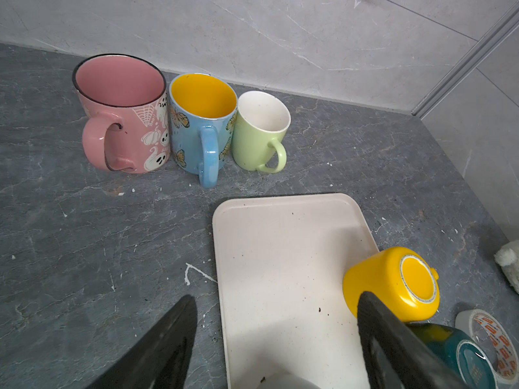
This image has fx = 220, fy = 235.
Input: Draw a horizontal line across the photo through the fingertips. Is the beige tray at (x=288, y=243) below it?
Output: No.
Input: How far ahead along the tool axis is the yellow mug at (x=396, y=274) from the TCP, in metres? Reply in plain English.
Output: The yellow mug at (x=396, y=274) lies ahead of the gripper tips, along the gripper axis, by 0.120m.
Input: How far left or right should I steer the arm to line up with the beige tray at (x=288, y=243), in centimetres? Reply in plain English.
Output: Laterally, the beige tray at (x=288, y=243) lies away from the gripper tips by 1.8cm right.
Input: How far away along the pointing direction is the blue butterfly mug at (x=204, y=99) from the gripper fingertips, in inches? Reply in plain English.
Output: The forward distance from the fingertips along the approach axis to the blue butterfly mug at (x=204, y=99) is 10.9in.
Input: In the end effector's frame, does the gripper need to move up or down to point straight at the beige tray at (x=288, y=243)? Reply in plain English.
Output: In the end effector's frame, pointing straight at the beige tray at (x=288, y=243) requires the gripper to move down.
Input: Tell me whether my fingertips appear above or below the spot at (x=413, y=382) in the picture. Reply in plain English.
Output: In the picture, the fingertips are above the spot at (x=413, y=382).
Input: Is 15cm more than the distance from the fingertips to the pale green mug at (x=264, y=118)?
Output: no
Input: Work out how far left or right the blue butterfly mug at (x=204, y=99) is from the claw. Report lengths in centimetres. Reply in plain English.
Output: Lining my fingers up with the blue butterfly mug at (x=204, y=99) takes a sideways move of 10.5cm left.
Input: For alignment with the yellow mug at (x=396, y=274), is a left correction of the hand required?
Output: no
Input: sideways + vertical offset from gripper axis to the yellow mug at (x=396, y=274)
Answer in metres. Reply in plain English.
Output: Aligning the claw with the yellow mug at (x=396, y=274) in the gripper's frame takes 0.140m right and 0.115m down.
